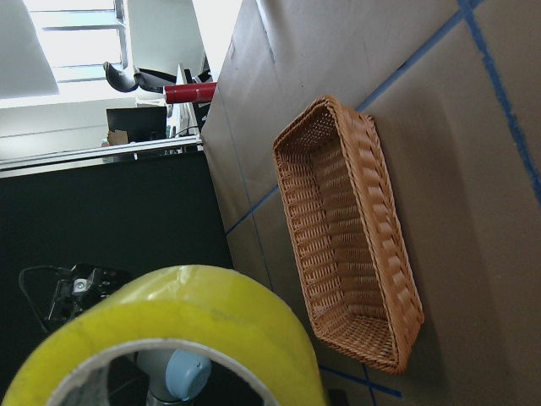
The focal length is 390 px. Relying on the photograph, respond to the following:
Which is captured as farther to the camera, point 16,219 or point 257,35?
point 16,219

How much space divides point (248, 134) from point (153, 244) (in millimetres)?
631

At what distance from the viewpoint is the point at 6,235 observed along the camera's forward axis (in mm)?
1263

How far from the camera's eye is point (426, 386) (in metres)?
0.51

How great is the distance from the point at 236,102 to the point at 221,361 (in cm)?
98.4

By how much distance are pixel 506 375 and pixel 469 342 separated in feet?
0.15

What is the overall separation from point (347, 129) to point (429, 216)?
135mm

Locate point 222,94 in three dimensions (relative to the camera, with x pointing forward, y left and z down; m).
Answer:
(1.144, 0.143, -0.314)

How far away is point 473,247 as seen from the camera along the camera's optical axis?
39.1 centimetres

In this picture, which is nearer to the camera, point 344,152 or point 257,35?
point 344,152

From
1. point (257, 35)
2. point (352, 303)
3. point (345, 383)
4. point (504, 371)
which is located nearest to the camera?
point (504, 371)

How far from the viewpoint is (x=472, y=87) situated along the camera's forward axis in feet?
1.18

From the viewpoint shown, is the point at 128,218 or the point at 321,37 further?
the point at 128,218

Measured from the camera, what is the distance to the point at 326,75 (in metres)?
0.59

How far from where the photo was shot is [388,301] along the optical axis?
43.4 cm

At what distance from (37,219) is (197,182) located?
1.795ft

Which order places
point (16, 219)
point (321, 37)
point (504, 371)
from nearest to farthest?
point (504, 371)
point (321, 37)
point (16, 219)

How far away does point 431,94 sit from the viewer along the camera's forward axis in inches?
15.93

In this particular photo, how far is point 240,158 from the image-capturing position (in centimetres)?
109.1

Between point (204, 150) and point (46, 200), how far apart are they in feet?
1.89

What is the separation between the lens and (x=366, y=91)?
1.657 ft

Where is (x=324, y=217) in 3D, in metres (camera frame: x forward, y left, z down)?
(0.656, -0.088, 0.027)

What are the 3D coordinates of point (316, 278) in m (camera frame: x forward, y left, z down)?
(0.653, -0.075, 0.129)
